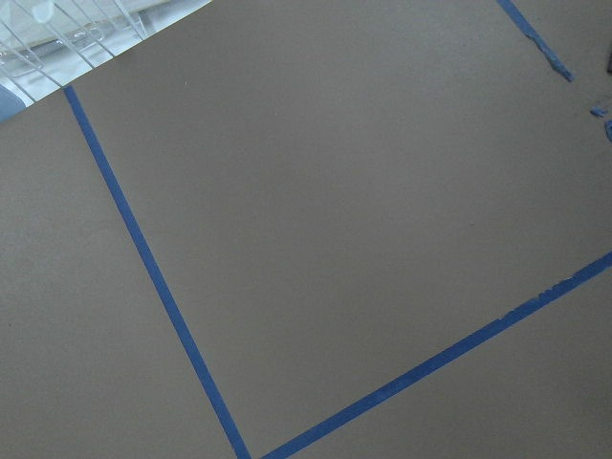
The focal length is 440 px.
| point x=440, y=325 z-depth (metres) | 0.36 |
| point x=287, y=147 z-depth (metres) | 0.41 |
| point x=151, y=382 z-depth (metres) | 0.38 |
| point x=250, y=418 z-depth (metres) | 0.37 |
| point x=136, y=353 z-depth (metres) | 0.39 |
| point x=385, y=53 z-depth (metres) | 0.42 |
